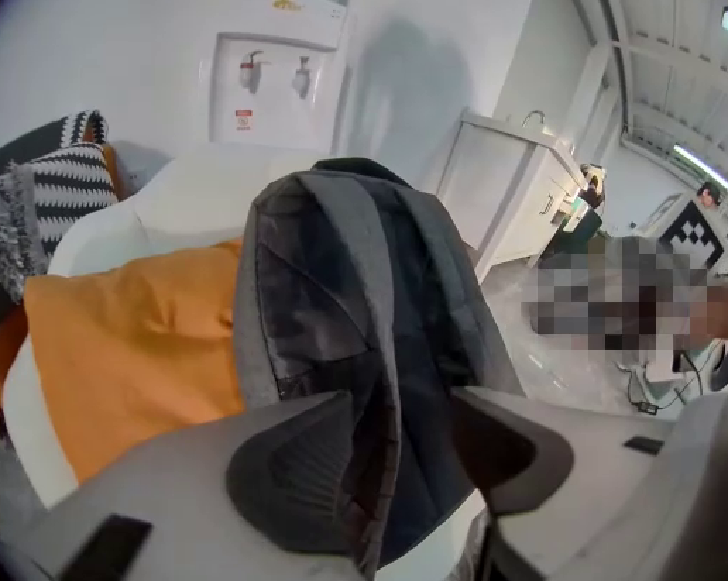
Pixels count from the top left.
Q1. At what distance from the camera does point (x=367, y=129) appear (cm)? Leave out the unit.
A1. 71.1

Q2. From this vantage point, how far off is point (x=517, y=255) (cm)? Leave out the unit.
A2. 107.4

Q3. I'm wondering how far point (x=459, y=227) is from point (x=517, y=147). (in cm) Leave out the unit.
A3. 48.4

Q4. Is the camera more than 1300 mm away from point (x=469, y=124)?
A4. no

